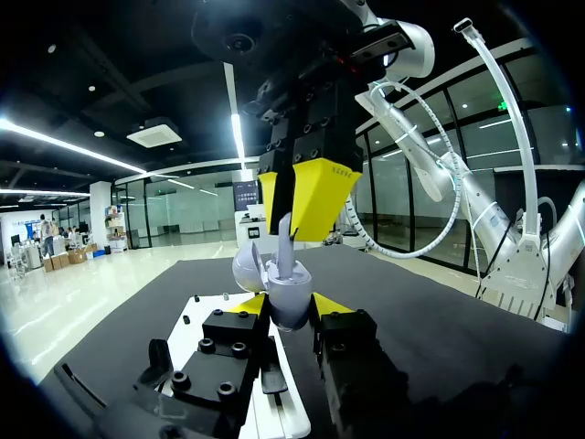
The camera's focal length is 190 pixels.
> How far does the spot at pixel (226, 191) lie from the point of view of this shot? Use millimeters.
4465 millimeters
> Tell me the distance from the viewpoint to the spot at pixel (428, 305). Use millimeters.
232 millimeters
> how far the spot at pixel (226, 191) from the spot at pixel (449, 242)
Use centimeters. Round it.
457 centimeters
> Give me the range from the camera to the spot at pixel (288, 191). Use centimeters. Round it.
12 centimeters
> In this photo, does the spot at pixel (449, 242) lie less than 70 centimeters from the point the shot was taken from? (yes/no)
No
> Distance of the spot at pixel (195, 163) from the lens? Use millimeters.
4086 millimeters
